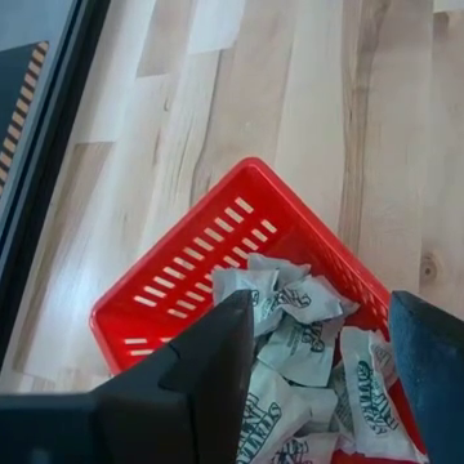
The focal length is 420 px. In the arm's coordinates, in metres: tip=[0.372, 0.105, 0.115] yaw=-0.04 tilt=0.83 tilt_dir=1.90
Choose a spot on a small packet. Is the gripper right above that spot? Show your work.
Small packet: pixel (297, 352)
Where the gripper would land: (375, 349)
Error right in the picture ≈ -0.033 m
Error up in the picture ≈ 0.000 m
Picture right, in the arm's axes = (cos(yaw), sin(yaw)) = (cos(-0.04), sin(-0.04)) = (0.999, -0.040)
Picture up, in the arm's axes = (-sin(yaw), cos(yaw)) = (0.040, 0.999)
Move = error right * picture right + error up * picture up = -0.033 * (0.999, -0.040) + 0.000 * (0.040, 0.999) = (-0.033, 0.001) m
Goal = tip + move = (0.372, 0.105) + (-0.033, 0.001) = (0.339, 0.106) m
Distance to move = sqrt((-0.033)^2 + 0.001^2) = 0.033 m
Lined up (within 0.02 m)? 0.033 >= 0.02, so no
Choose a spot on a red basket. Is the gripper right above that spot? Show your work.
Red basket: pixel (250, 217)
Where the gripper would land: (375, 349)
Error right in the picture ≈ -0.056 m
Error up in the picture ≈ 0.068 m
Picture right, in the arm's axes = (cos(yaw), sin(yaw)) = (cos(-0.04), sin(-0.04)) = (0.999, -0.040)
Picture up, in the arm's axes = (-sin(yaw), cos(yaw)) = (0.040, 0.999)
Move = error right * picture right + error up * picture up = -0.056 * (0.999, -0.040) + 0.068 * (0.040, 0.999) = (-0.053, 0.070) m
Goal = tip + move = (0.372, 0.105) + (-0.053, 0.070) = (0.319, 0.175) m
Distance to move = sqrt((-0.053)^2 + 0.070^2) = 0.088 m
Lined up (within 0.02 m)? 0.088 >= 0.02, so no
